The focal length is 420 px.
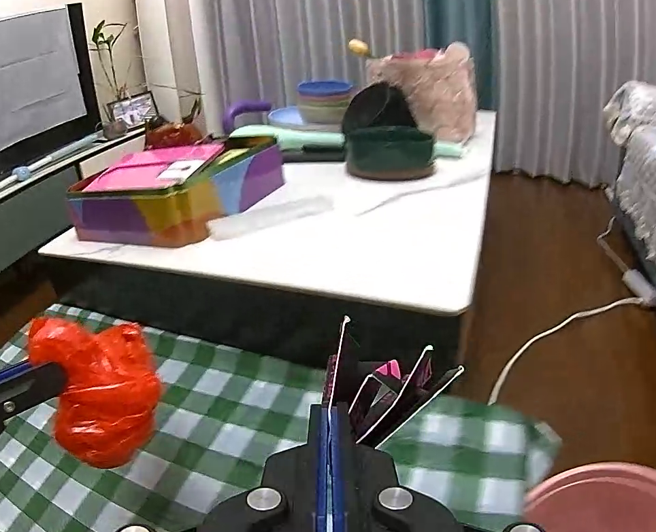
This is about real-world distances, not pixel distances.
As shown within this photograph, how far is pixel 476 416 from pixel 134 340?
0.935 feet

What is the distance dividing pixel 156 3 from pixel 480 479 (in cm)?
224.2

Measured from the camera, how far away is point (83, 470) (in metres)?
0.305

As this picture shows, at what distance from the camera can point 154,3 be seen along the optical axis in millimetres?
1654

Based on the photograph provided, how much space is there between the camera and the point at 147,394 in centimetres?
19.9

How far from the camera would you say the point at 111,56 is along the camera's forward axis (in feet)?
5.317

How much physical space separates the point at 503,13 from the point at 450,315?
1.935 metres

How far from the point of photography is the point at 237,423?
13.96 inches

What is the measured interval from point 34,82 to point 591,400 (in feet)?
6.684

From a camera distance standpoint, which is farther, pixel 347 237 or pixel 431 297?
pixel 347 237

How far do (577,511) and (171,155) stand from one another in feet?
2.145

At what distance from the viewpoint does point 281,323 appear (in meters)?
0.392

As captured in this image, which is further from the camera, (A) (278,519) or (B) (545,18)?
(B) (545,18)

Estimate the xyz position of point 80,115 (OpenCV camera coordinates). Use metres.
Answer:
(-1.031, -0.671, 1.464)

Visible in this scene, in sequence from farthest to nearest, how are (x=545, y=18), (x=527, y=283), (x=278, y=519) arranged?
1. (x=545, y=18)
2. (x=527, y=283)
3. (x=278, y=519)

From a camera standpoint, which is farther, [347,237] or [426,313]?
[347,237]

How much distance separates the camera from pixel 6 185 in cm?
118.7

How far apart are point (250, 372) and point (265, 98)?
2134mm

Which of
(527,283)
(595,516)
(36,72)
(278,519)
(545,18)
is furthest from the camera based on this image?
(545,18)

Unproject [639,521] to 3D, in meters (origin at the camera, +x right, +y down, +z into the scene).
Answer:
(0.320, 0.245, 0.273)

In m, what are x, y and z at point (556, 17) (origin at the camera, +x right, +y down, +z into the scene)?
(1.060, -1.215, 1.499)

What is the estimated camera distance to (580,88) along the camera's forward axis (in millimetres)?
1615

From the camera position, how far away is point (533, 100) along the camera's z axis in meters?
1.764
